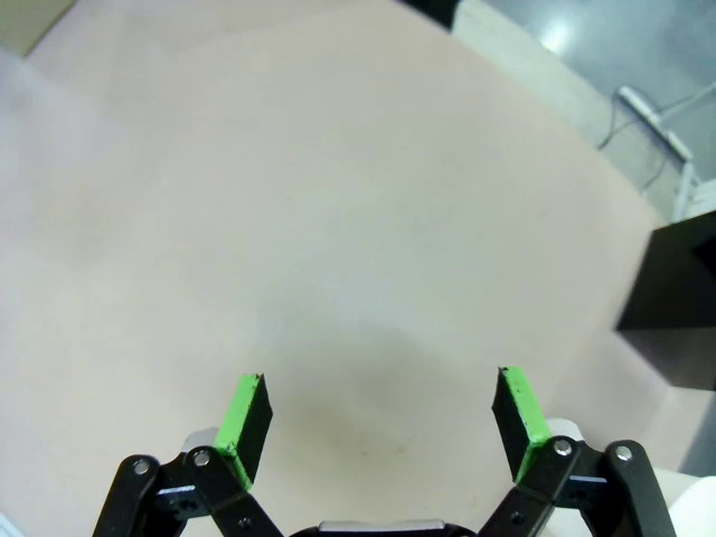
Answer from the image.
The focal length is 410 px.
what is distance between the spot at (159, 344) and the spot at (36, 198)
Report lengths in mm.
Best guess: 171 millimeters.
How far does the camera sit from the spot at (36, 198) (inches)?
The spot at (36, 198) sits about 10.2 inches away.
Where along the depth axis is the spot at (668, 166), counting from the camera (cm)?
132.1 centimeters or so.
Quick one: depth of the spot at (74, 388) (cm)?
About 25.1 centimeters from the camera.
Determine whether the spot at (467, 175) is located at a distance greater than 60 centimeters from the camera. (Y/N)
N.
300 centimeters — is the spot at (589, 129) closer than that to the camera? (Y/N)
Y.
